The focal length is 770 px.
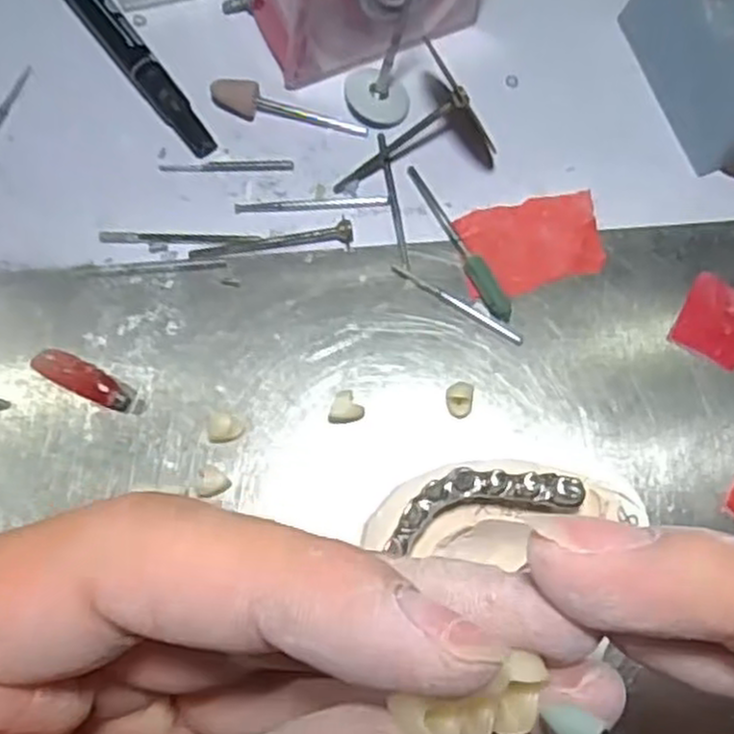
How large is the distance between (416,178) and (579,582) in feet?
0.56

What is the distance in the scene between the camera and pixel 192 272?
0.23 m

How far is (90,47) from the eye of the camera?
254mm

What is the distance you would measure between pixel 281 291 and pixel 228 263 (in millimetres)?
17

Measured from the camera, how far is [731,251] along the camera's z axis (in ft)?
0.76

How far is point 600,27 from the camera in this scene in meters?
0.26

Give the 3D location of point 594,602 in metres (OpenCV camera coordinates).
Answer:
(0.028, 0.029, 0.089)

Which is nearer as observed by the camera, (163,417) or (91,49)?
(163,417)

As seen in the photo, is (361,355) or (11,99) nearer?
(361,355)

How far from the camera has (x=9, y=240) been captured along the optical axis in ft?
0.78

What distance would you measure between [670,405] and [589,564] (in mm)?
144

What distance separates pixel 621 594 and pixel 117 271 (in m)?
0.18

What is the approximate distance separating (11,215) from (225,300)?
6.5 cm

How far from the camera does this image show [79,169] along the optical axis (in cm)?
24.4

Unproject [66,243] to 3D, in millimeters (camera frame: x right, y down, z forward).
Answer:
(-82, -33, 236)

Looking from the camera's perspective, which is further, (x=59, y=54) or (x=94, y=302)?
(x=59, y=54)

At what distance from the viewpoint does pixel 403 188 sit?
0.787ft

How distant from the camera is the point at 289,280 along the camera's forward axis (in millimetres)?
232

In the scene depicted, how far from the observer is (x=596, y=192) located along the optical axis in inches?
9.37

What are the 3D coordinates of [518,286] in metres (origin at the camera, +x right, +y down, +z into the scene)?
(0.046, -0.024, 0.229)

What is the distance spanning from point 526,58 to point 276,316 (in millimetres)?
115
